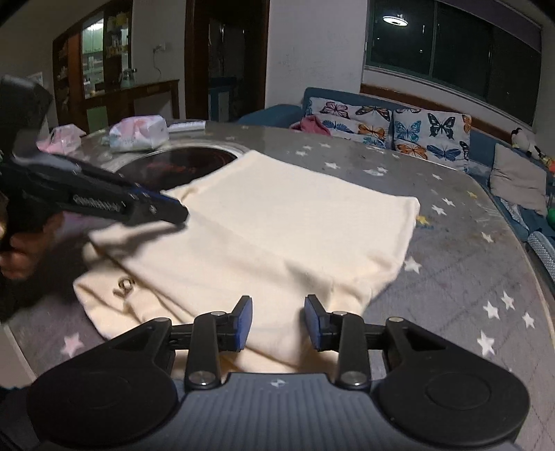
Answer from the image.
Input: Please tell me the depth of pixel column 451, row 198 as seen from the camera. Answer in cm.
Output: It's about 37.5 centimeters away.
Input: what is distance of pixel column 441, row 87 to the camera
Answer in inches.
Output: I'd say 67.8 inches.
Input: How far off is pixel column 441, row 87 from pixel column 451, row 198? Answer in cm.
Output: Around 227.1 centimeters.
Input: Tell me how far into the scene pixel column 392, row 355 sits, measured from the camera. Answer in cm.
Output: Roughly 6.9 centimeters.
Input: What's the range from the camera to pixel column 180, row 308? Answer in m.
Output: Approximately 0.164 meters.
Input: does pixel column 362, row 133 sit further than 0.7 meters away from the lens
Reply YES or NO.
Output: YES
